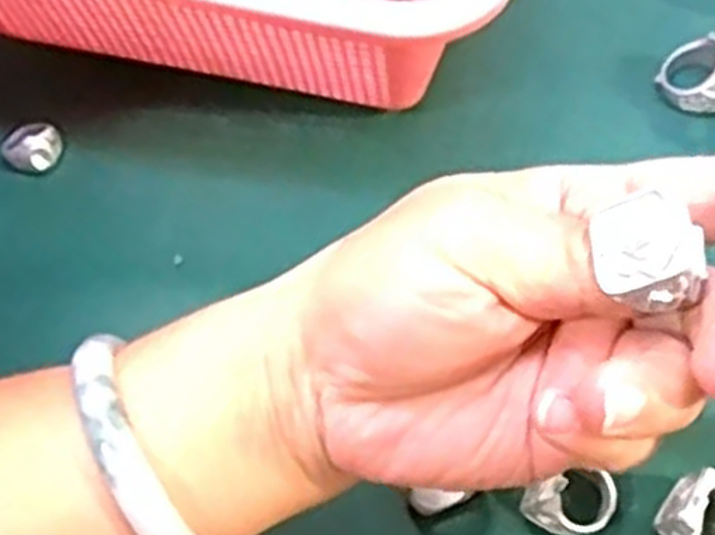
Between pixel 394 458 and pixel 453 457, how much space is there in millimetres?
14

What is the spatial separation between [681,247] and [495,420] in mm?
61

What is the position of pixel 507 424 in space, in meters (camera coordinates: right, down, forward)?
(0.035, 0.037, 0.242)

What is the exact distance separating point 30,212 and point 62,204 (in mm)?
12

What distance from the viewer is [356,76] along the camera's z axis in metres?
0.386

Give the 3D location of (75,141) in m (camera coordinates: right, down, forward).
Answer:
(-0.103, -0.046, 0.414)

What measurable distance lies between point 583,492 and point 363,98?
16.9 cm

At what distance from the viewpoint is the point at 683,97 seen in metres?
0.387

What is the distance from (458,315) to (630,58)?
0.227 m

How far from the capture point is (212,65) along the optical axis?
0.403m

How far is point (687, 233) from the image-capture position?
0.690 ft

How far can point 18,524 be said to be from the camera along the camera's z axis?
0.248 m

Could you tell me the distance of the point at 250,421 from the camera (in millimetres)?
251

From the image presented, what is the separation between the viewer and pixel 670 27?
41.8cm

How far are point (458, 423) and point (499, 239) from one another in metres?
0.045

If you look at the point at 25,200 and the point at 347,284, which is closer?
the point at 347,284

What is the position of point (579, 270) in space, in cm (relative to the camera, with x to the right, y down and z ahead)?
(4.8, 0.1, 22.3)

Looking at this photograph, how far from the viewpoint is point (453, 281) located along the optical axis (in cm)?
22.4

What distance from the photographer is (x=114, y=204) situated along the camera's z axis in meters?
0.403
